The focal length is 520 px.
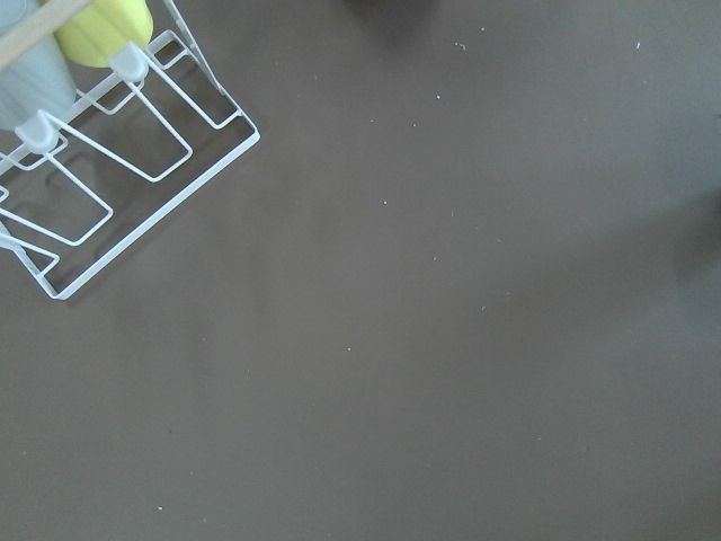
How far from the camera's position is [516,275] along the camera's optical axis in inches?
18.09

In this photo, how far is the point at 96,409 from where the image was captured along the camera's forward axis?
17.42 inches

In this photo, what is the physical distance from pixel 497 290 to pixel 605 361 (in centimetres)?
10.9

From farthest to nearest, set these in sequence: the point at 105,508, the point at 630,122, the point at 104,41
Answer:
the point at 630,122 > the point at 105,508 > the point at 104,41

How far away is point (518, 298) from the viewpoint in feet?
1.498

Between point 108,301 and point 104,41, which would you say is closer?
point 104,41

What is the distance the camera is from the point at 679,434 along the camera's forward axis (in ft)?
1.444

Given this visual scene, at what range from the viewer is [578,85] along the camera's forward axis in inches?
19.08

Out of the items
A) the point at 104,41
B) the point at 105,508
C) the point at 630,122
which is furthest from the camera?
the point at 630,122

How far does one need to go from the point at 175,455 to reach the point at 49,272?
0.641ft

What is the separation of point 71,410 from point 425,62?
0.439m

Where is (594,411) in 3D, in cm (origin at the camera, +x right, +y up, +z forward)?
(19.7, -11.7, 44.3)

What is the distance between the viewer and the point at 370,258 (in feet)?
1.514

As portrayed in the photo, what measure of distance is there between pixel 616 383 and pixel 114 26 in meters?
0.482

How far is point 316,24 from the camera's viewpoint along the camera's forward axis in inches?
19.41

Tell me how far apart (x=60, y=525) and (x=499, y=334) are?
0.399 meters

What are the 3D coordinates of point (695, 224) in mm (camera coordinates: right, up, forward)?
(298, 43, 466)

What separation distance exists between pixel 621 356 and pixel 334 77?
35.6 centimetres

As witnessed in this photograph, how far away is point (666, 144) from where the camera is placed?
47.6 centimetres

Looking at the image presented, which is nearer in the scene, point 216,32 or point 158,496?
point 158,496

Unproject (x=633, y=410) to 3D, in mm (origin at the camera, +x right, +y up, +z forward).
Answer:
(231, -116, 443)

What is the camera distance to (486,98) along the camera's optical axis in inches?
19.00

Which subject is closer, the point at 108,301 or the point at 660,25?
the point at 108,301
